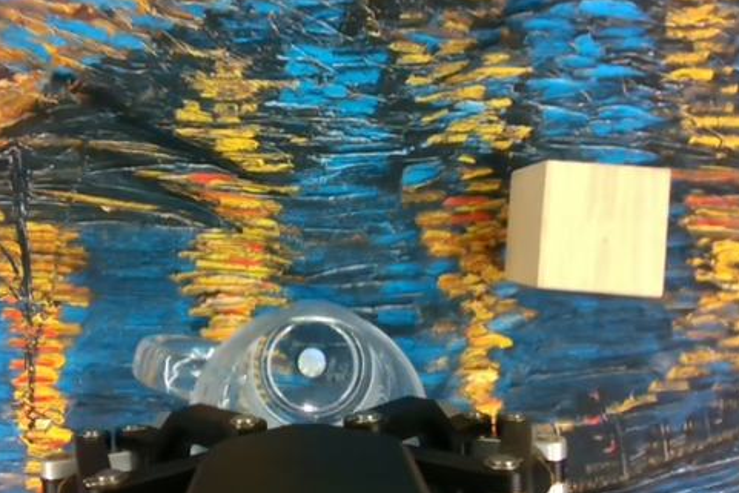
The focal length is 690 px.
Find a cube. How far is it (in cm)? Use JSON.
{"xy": [589, 208], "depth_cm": 33.2}
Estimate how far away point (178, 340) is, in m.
0.391
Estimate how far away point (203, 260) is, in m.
0.391
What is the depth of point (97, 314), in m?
0.392
